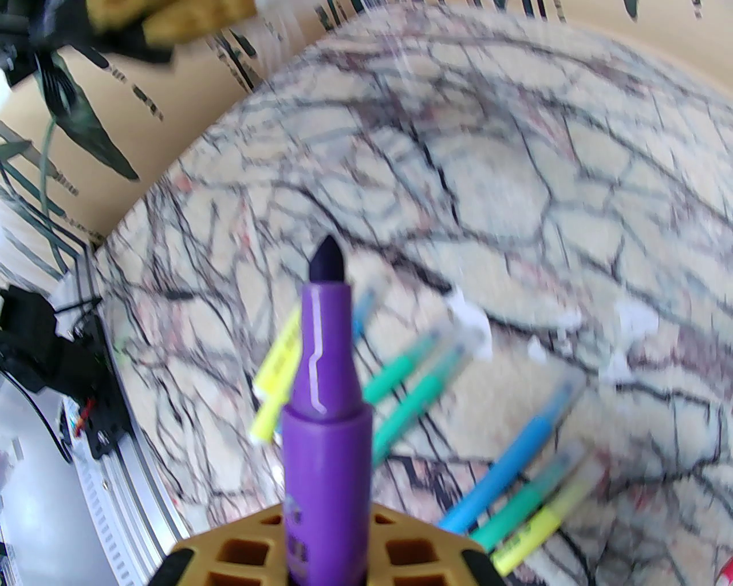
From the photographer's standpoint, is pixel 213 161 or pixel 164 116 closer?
pixel 213 161

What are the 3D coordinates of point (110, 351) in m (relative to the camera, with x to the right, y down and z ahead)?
(-0.254, 0.064, 0.390)

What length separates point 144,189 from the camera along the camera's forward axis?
597 mm

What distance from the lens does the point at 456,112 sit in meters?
0.33

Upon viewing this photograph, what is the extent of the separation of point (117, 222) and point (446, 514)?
65.8cm

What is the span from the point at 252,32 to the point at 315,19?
0.13 metres

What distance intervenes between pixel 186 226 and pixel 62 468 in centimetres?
34.7

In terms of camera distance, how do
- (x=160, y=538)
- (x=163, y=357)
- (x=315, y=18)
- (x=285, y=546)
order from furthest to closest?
(x=315, y=18), (x=163, y=357), (x=160, y=538), (x=285, y=546)

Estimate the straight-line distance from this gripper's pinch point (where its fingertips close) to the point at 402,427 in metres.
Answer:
0.13

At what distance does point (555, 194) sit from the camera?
243mm

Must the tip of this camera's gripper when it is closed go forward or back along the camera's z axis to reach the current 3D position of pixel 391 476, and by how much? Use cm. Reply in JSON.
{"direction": "forward", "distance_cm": 11.9}

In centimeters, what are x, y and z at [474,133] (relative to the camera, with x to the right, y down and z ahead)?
(13.0, -14.7, 30.4)

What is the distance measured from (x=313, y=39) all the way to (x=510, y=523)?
2.541 feet

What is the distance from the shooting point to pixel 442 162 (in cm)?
30.4

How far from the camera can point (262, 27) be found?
1.800 ft

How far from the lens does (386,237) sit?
29.2 centimetres

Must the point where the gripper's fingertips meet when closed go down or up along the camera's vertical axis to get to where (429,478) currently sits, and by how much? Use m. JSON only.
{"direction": "down", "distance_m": 0.056}

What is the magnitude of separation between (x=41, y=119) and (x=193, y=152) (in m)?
0.28

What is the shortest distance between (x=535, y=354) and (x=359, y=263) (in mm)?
147

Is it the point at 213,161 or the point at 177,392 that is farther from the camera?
the point at 213,161

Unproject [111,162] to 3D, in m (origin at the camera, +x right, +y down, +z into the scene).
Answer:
(-0.364, -0.225, 0.536)

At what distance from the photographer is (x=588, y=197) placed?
22.9cm

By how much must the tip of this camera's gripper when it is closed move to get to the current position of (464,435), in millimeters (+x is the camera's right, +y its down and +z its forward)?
(75, 31, 112)

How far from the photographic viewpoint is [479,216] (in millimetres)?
264

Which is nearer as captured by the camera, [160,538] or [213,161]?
[160,538]

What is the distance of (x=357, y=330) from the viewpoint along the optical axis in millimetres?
264

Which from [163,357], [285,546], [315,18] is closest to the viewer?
[285,546]
